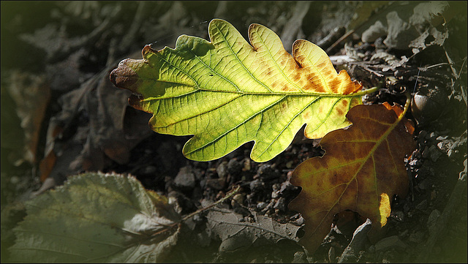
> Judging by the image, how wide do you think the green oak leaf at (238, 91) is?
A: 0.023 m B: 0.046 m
B
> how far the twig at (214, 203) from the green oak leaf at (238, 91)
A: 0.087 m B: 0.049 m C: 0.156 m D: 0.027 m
B
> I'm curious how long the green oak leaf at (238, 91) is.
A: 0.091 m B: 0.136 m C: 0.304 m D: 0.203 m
A
